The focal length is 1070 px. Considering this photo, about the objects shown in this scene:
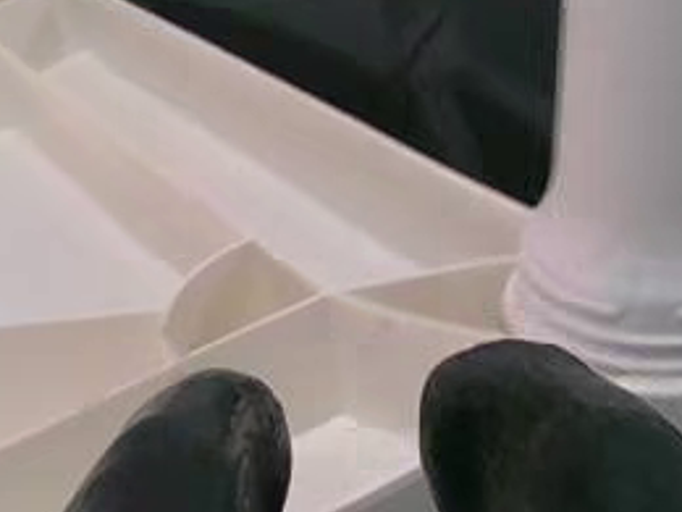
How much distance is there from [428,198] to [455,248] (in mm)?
13

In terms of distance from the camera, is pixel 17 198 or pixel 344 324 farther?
pixel 17 198

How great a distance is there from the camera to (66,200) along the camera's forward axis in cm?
32.4

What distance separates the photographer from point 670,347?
17.9 centimetres

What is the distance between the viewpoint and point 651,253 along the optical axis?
0.178 meters

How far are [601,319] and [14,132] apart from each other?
247 mm

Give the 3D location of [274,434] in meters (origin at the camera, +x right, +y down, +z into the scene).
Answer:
(-0.006, 0.016, 0.096)

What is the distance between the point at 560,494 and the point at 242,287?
6.25 inches

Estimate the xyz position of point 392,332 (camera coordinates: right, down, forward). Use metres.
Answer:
(0.009, 0.015, 0.206)

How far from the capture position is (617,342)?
0.181 metres

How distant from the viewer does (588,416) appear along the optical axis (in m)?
0.080

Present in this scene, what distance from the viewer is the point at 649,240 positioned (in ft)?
0.582

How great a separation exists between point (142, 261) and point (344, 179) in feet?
0.218

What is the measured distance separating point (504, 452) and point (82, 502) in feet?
0.106

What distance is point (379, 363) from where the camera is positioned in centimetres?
21.0

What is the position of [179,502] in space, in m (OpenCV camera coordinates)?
(-0.011, 0.017, 0.071)

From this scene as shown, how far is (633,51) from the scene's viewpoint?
0.166 m

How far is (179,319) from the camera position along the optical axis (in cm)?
21.3

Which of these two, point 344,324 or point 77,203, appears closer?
point 344,324
